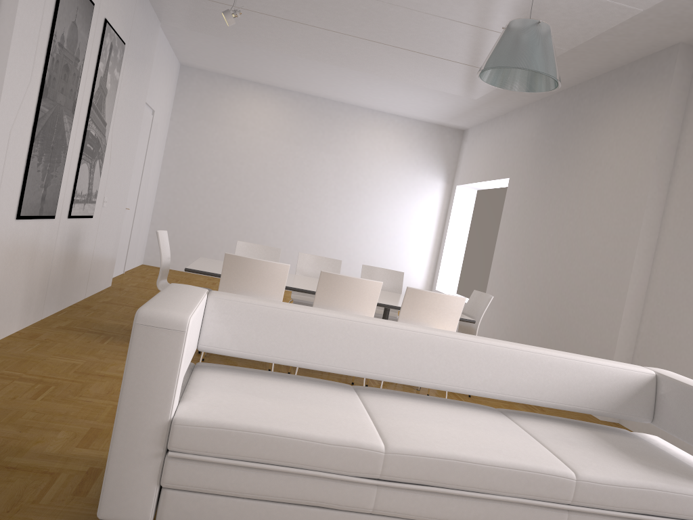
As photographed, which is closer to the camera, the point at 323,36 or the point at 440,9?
the point at 440,9

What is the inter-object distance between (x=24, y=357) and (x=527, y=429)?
10.6 feet

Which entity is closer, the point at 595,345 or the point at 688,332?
the point at 688,332

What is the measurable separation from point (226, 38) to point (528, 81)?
16.5 ft

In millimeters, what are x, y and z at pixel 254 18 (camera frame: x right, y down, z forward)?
(-1000, -2493, 6540)

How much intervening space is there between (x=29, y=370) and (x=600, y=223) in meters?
5.24

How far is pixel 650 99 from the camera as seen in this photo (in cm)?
568

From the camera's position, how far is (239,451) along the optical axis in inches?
81.1

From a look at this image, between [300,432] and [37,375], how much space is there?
2.36 meters

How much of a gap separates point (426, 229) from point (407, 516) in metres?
9.12

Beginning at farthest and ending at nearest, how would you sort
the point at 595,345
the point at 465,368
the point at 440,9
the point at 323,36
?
the point at 323,36, the point at 595,345, the point at 440,9, the point at 465,368

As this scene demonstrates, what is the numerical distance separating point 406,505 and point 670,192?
448 centimetres

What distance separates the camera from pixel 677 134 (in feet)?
17.9

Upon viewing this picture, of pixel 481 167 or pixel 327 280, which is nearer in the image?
pixel 327 280

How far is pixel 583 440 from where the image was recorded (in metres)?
2.69

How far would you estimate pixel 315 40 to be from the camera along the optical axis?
6.89 metres

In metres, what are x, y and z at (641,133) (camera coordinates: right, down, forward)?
(2.81, -1.08, 5.71)

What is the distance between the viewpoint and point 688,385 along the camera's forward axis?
280 centimetres

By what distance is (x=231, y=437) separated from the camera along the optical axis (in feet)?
6.73

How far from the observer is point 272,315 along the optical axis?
270cm

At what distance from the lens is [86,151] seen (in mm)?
5398

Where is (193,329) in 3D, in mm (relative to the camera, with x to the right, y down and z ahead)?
(-562, 300, 2199)

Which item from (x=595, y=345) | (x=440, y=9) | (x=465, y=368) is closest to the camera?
(x=465, y=368)
